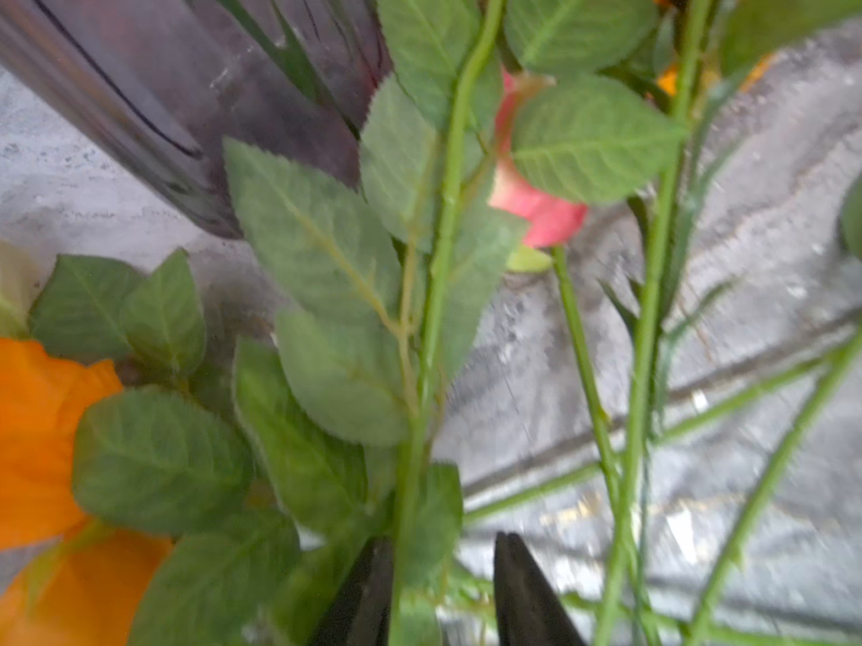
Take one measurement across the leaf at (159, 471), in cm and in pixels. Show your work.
Physical size ≈ 4.1 cm
Edges: (146, 531), (177, 394)
Size in the image = √((177 - 146)² + (531 - 394)²) = 140 px
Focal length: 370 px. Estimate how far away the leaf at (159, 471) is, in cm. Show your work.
Depth = focal length · physical size / size in the image = 370 · 4.1 / 140 = 10.8 cm
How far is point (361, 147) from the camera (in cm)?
10.2
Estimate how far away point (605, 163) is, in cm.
10.4
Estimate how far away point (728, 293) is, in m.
0.15
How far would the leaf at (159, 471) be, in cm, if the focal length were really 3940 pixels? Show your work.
Depth = focal length · physical size / size in the image = 3940 · 4.1 / 140 = 115.4 cm
